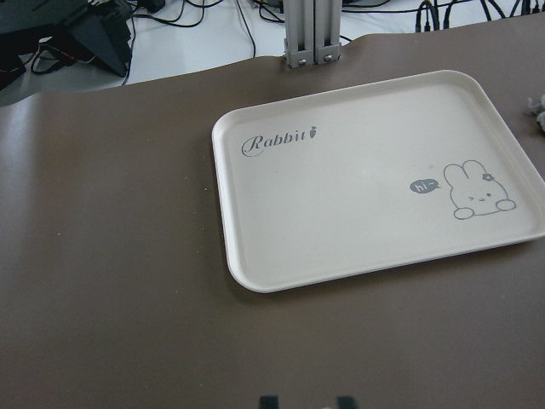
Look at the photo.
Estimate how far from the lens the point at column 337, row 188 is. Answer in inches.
15.8 inches

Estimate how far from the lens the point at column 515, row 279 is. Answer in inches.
13.3 inches

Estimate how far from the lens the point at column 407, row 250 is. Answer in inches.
14.1 inches

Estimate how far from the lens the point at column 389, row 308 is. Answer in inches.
13.2 inches

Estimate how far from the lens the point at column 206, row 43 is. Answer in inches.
28.0 inches

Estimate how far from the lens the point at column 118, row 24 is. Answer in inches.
25.3 inches

